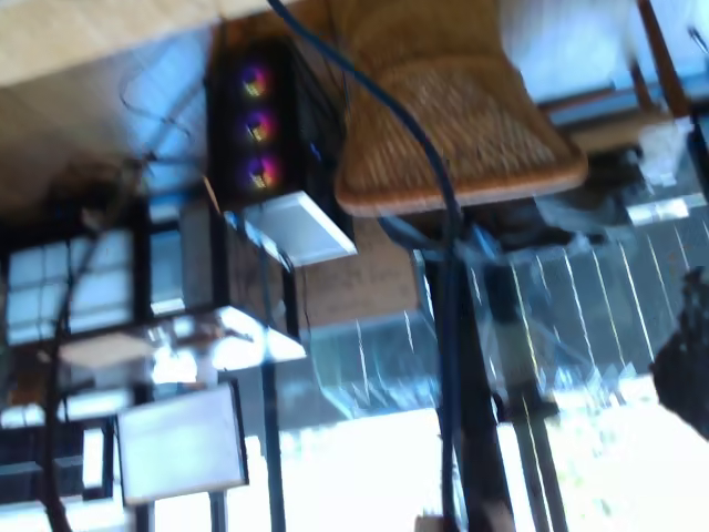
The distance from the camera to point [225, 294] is 177 cm.
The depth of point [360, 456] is 272 cm.
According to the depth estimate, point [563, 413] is 250 cm from the camera.
